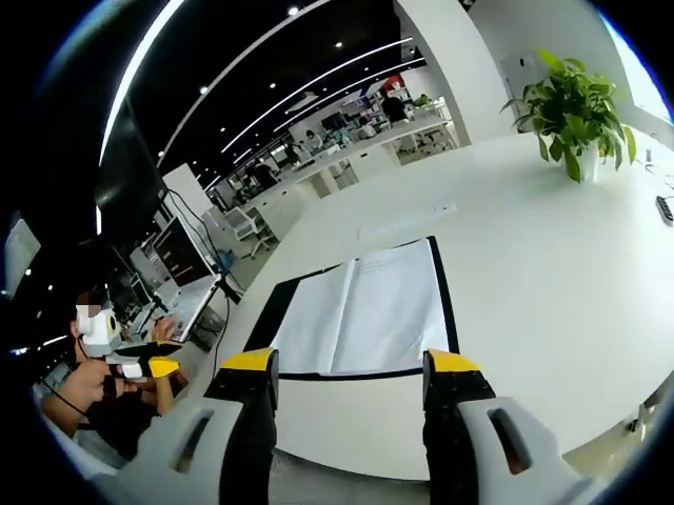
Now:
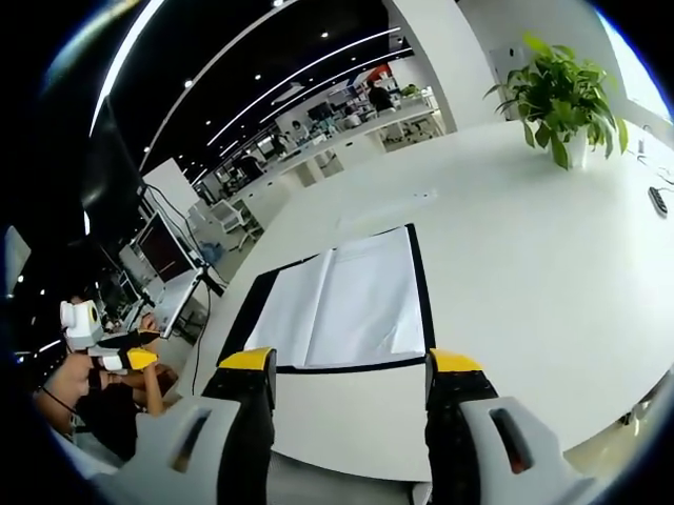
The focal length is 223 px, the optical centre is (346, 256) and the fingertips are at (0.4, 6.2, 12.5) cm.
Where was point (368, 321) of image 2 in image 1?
[393, 330]
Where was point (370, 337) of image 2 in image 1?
[396, 345]
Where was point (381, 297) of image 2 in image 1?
[406, 307]
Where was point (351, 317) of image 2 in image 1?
[376, 326]
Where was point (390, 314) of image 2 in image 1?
[415, 323]
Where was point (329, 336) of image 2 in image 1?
[355, 344]
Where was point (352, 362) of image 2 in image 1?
[378, 369]
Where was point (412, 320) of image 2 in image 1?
[437, 330]
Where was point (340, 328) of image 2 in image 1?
[366, 337]
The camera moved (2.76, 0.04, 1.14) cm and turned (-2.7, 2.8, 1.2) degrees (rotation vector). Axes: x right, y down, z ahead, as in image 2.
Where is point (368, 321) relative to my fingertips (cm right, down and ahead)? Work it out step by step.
Match in image 1: (393, 330)
Lens distortion: too large to triangulate
Depth by eye ≈ 33.2 cm
Right of the camera ≈ 3.4 cm
Down from the camera ≈ 10.0 cm
From the fingertips = (right, down, depth) − fingertips = (3.4, 10.0, 33.2) − (0.4, 6.2, 12.5) = (3.0, 3.8, 20.7) cm
Between the fingers? no
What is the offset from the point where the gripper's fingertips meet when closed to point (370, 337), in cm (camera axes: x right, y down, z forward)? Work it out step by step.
Match in image 1: (396, 345)
Lens distortion: too large to triangulate
Depth by eye ≈ 30.7 cm
Right of the camera ≈ 3.5 cm
Down from the camera ≈ 11.7 cm
From the fingertips = (right, down, depth) − fingertips = (3.5, 11.7, 30.7) − (0.4, 6.2, 12.5) = (3.1, 5.5, 18.2) cm
Between the fingers? no
